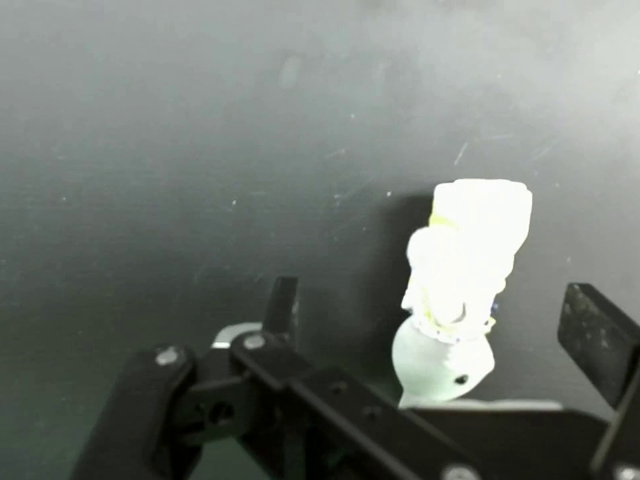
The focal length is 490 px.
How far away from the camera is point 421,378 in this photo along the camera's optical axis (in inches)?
6.25

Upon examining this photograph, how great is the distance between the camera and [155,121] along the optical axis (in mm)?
156

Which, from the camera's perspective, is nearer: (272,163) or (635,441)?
(635,441)

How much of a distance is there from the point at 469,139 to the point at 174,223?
0.105m

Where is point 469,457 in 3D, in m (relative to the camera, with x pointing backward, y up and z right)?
(-0.072, -0.033, 0.022)

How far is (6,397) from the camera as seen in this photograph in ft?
0.557

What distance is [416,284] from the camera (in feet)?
0.534

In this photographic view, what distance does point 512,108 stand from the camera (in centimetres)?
17.0

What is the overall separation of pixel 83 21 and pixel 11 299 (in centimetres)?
9.0

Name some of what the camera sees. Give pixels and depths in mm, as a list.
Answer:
- toy (463,287): 153 mm

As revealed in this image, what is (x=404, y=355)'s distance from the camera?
6.37 inches

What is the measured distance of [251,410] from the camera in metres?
0.116

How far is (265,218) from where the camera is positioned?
0.549 ft

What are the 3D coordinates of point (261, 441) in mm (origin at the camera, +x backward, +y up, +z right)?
(-112, -46, -13)

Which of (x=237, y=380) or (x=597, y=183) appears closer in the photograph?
(x=237, y=380)

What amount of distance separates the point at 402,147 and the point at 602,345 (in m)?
0.087

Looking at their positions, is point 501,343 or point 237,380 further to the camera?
point 501,343

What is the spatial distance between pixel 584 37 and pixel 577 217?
0.065 meters
